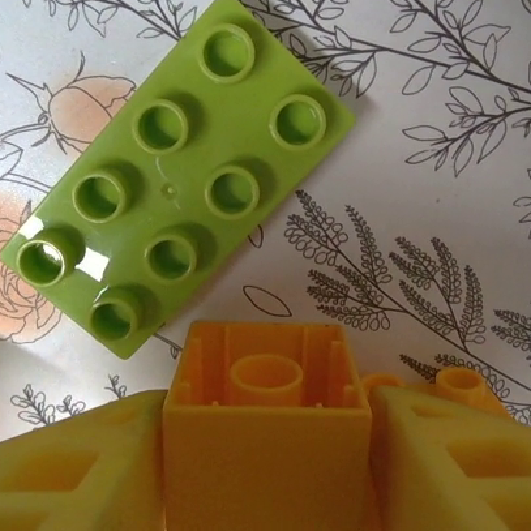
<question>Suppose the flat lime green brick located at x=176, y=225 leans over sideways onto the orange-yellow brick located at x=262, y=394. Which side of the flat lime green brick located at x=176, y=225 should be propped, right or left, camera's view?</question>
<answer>right</answer>
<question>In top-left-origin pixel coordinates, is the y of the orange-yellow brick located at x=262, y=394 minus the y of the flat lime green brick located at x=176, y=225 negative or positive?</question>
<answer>positive</answer>
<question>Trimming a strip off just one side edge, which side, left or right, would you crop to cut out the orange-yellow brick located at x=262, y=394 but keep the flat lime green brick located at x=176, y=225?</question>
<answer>right</answer>
